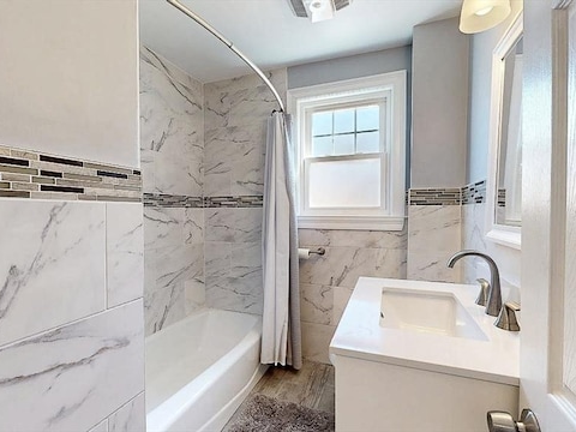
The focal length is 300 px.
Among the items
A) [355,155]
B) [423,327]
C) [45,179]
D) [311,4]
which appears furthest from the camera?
[355,155]

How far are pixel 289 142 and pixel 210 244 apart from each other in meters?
1.12

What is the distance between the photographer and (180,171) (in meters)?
2.34

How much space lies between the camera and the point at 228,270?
2.53m

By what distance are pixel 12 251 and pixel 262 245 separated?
1794mm

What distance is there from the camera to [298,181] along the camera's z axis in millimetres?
2368

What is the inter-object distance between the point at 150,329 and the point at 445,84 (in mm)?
2476

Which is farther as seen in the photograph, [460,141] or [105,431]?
[460,141]

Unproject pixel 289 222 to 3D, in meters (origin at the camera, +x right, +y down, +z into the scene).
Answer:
(0.01, 0.05, 2.10)

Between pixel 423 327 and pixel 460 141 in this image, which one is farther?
pixel 460 141

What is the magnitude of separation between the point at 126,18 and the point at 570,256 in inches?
37.2

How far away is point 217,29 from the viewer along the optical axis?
1880 mm

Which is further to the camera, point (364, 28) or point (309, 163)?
point (309, 163)

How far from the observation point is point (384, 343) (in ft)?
2.69

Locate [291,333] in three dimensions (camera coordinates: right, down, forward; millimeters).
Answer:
(18, 826, 2137)

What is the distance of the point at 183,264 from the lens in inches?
93.4

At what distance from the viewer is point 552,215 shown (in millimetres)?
462

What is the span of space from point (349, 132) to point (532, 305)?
6.35 feet

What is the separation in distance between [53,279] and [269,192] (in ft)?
5.37

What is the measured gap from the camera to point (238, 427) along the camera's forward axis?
159 cm

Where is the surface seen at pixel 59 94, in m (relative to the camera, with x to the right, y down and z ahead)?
(-0.42, -0.22, 0.55)

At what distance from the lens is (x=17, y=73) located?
49 cm

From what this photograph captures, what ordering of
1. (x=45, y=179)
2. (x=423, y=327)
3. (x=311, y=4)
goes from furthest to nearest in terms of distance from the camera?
(x=311, y=4), (x=423, y=327), (x=45, y=179)
